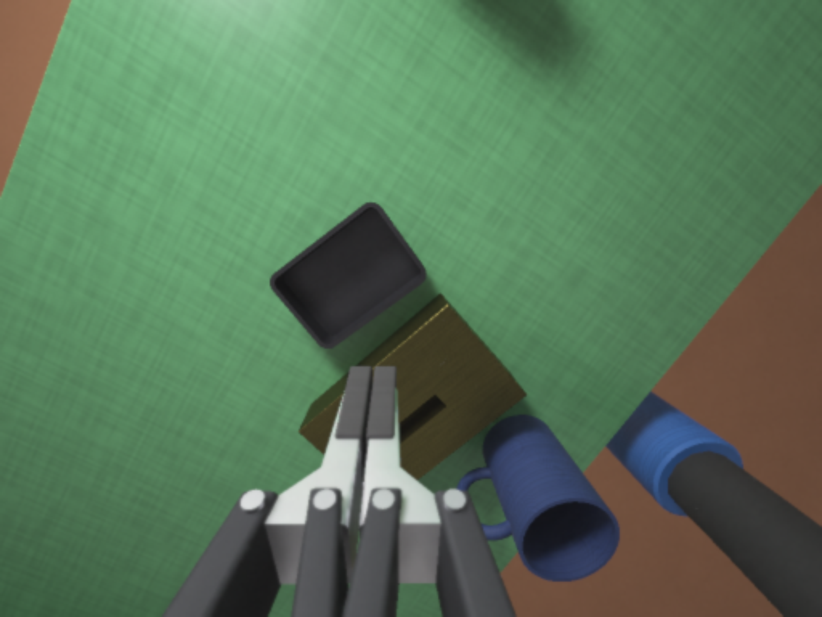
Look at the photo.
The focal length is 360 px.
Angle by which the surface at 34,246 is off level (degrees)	0
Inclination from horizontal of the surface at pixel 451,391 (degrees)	0
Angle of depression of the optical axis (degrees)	76
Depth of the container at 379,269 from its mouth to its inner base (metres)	0.02
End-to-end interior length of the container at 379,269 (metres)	0.10
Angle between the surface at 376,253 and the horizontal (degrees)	0
